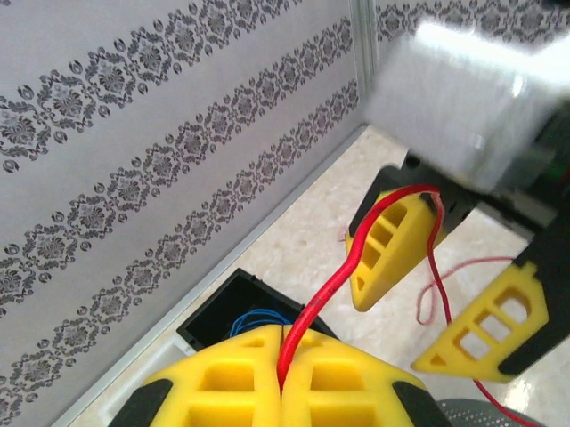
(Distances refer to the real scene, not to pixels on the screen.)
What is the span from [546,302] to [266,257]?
50.9 cm

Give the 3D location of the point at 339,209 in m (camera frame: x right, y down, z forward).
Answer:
(0.112, -0.013, 0.650)

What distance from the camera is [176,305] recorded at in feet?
1.985

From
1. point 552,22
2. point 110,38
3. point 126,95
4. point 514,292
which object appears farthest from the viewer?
point 552,22

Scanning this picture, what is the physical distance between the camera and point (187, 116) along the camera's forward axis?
52.0cm

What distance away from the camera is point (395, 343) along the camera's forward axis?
1.469ft

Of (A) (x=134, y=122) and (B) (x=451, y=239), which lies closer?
(A) (x=134, y=122)

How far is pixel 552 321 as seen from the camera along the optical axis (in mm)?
113

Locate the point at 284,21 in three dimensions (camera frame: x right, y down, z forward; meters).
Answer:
(0.009, -0.334, 0.596)

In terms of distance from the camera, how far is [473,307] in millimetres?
129

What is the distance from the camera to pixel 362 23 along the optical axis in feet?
2.355

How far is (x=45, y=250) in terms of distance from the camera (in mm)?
433

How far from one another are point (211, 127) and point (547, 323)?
0.516 m

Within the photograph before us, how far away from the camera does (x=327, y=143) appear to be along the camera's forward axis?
31.27 inches

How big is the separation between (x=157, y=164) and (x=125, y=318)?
0.248m

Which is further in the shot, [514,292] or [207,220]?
[207,220]

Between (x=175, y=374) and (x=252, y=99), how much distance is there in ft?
1.907
